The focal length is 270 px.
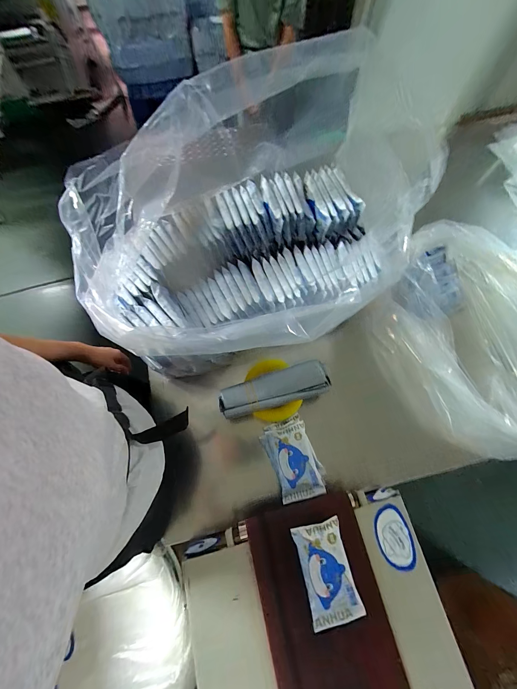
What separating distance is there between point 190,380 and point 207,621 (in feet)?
1.421

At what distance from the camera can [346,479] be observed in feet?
2.206

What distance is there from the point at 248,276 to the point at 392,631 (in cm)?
69.0

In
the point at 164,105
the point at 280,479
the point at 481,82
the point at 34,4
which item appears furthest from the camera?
the point at 34,4

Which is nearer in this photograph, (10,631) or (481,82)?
(10,631)

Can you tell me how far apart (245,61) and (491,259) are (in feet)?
2.427

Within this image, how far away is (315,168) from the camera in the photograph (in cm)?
58.1

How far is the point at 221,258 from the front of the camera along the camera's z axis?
22.53 inches

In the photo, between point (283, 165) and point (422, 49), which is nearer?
point (283, 165)

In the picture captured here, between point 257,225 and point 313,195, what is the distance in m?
0.149

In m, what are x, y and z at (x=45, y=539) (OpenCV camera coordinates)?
(-0.133, 0.122, 0.167)

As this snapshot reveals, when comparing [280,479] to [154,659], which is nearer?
[280,479]

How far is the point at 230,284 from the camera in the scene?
22.24 inches

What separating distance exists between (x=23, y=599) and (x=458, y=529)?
2147 millimetres

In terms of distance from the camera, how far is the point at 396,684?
41.3cm

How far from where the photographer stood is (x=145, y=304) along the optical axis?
484 mm

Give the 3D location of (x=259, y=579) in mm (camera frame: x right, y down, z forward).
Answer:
(3, 438, 496)

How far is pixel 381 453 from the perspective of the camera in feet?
2.215

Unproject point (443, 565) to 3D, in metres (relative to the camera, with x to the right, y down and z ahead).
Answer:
(0.762, 0.911, 1.095)

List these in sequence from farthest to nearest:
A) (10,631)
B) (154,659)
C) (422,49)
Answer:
(422,49) → (154,659) → (10,631)

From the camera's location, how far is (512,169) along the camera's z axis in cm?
91.4

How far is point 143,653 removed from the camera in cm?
59.3

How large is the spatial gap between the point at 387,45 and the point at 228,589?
1270mm
